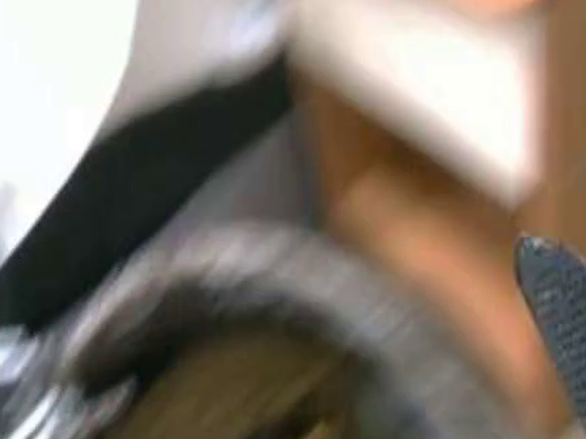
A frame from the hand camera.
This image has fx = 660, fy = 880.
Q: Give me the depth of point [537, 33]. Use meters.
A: 0.532 m
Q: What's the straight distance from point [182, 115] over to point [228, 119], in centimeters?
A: 7.4 cm
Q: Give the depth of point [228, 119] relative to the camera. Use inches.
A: 34.5 in
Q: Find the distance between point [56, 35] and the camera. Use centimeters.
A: 58.8 cm
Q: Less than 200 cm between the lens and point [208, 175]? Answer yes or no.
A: Yes
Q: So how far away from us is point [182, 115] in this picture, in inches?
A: 32.5 in
